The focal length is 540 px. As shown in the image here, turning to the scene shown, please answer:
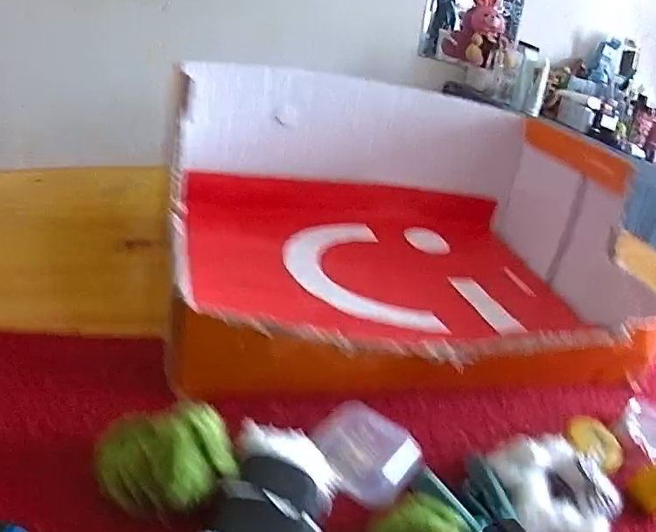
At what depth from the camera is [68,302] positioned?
10.27 inches

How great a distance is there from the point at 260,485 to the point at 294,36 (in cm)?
136.3

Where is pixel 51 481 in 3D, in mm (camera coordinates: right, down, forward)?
(-96, 73, 157)

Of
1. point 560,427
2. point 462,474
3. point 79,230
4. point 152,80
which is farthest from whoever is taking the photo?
point 152,80

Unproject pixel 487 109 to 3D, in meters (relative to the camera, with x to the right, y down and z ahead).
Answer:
(0.130, -0.130, 0.408)

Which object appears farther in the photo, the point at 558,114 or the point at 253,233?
the point at 558,114

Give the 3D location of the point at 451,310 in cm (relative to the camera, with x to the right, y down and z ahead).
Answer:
(7.4, 2.5, 31.4)

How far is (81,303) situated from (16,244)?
9.4 centimetres

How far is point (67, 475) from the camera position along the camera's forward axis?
161 mm

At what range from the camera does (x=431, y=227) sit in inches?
16.76

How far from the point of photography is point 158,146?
1393 mm

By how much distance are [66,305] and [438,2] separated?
1.418m

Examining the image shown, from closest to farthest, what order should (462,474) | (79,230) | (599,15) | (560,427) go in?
(462,474) < (560,427) < (79,230) < (599,15)

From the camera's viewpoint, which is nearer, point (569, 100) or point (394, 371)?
point (394, 371)

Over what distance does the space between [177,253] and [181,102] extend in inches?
3.34

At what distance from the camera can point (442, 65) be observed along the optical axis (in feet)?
4.764

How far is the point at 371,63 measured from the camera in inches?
55.47

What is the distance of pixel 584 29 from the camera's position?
1.451m

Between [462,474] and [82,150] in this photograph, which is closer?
[462,474]

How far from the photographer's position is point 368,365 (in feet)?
0.686

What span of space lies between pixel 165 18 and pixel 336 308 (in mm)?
1224

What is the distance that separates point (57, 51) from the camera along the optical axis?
1.193 meters

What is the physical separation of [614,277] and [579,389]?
9.4 centimetres
